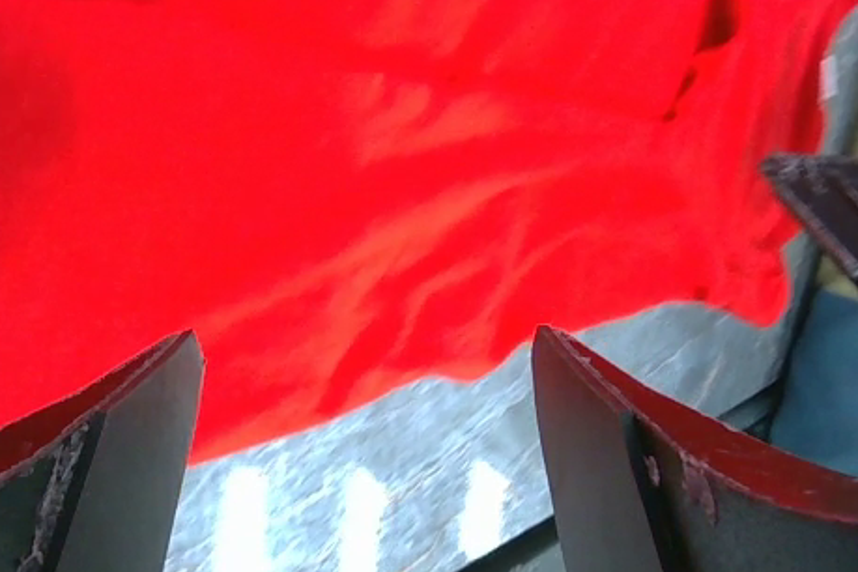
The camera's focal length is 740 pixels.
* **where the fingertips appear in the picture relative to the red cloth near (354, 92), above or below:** Below.
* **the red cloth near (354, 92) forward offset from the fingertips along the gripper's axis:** 92 millimetres.
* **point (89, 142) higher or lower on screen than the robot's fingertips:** Higher.
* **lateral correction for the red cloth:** 3 millimetres to the left.
